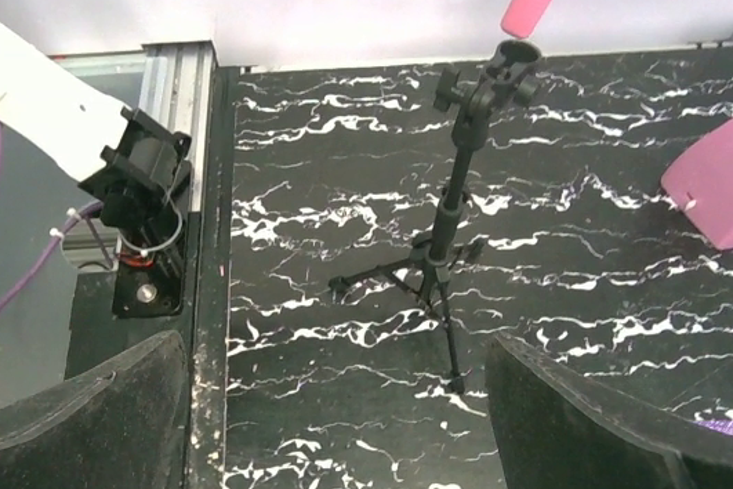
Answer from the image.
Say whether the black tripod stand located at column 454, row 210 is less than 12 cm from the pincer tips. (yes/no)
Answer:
no
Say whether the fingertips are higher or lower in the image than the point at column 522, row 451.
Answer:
higher
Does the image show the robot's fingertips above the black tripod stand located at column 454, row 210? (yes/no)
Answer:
no
